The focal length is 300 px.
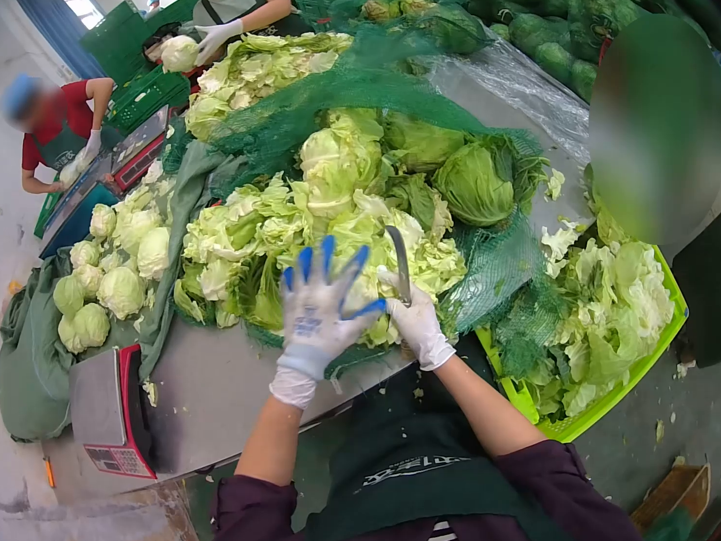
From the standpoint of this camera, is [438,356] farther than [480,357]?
No

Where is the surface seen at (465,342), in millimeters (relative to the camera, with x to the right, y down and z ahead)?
(217, 148, 579)

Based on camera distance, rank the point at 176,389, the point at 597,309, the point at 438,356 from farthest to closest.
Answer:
1. the point at 176,389
2. the point at 597,309
3. the point at 438,356

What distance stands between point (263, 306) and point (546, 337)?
486 millimetres

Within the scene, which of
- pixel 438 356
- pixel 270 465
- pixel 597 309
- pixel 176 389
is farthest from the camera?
pixel 176 389

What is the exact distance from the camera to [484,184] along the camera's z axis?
0.42 m

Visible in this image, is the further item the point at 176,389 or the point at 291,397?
the point at 176,389

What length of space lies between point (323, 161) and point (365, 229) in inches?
5.58

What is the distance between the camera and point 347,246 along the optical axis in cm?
47.2

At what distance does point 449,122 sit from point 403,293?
0.918 ft

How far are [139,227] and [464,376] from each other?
785mm

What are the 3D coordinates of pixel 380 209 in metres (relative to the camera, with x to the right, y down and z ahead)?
(0.035, -0.105, 0.504)

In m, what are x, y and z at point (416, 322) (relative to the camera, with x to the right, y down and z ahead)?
(0.076, 0.070, 0.396)

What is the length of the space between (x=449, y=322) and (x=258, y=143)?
0.55 m

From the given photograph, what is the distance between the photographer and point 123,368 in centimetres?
49.3

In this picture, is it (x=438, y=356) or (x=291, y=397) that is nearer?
(x=291, y=397)

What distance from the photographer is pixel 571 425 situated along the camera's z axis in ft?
1.52

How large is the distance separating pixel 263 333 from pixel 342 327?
0.586 ft

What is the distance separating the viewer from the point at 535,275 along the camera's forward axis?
0.42 metres

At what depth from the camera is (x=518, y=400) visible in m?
0.48

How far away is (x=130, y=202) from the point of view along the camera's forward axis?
2.716ft

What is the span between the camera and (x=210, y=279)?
0.53 meters

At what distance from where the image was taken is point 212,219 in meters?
0.55
